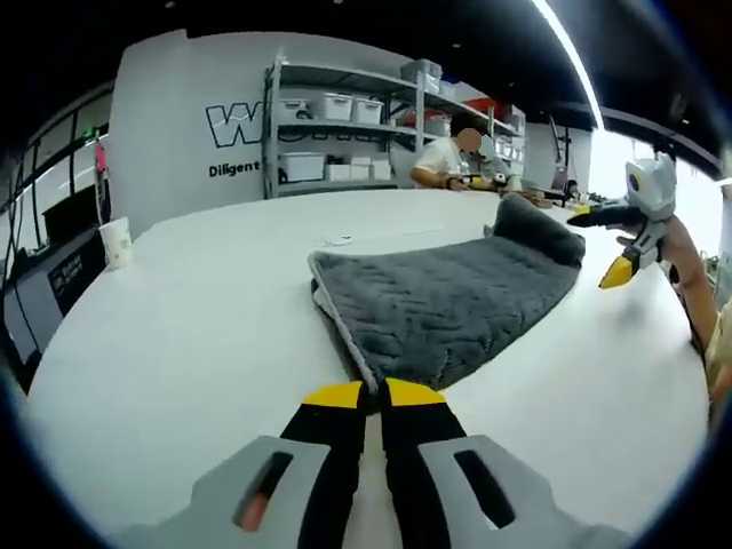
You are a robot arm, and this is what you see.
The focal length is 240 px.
What depth does the camera see the point at (294, 135) at, in millimeters? Answer: around 2188 mm
How far does the camera sit from the point at (381, 243), in millimeters? Answer: around 359 mm
Which is nearest the camera out of the point at (307, 334) and the point at (312, 127)? Answer: the point at (307, 334)
Distance to the point at (427, 79) exceeds distance to the point at (572, 309) by how much, in millimeters? Answer: around 1929 mm
Does the point at (524, 304) sit beyond the 440 mm mark from the camera? Answer: nope
Could you work out the distance between the point at (572, 309) and the point at (312, 127), in millimeters? Answer: around 2494 mm
